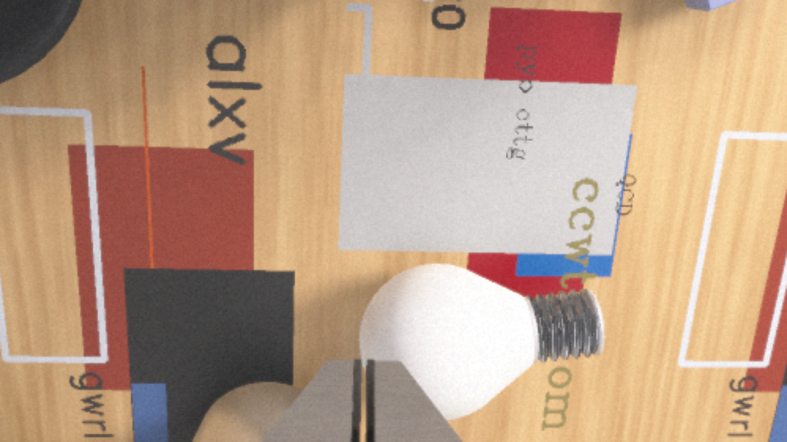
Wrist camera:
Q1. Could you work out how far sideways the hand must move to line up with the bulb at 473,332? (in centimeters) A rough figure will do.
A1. Right by 4 cm.

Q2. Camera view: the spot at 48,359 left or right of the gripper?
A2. Left.

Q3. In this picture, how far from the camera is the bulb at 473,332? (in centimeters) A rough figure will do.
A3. Approx. 27 cm.

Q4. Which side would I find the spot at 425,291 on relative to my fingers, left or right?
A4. Right.

